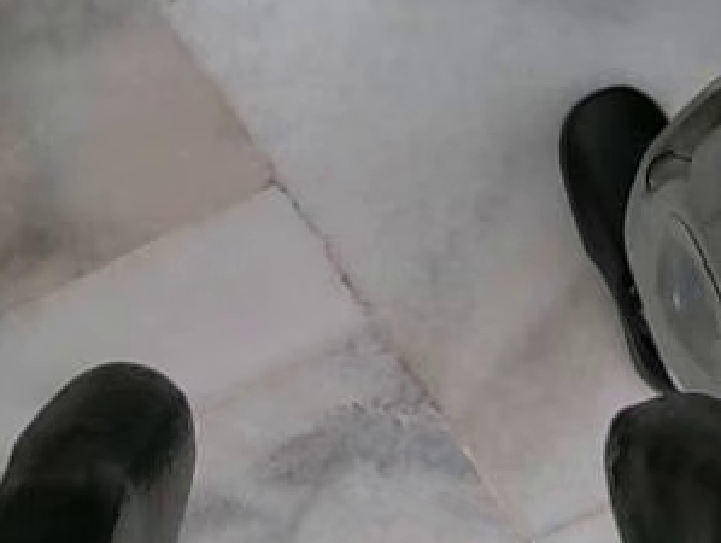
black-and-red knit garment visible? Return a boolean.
false
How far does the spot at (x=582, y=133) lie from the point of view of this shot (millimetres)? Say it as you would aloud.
five hundred eighty-four millimetres
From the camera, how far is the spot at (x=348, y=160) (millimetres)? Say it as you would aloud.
six hundred twenty millimetres
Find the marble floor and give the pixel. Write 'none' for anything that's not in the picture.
(x=273, y=90)
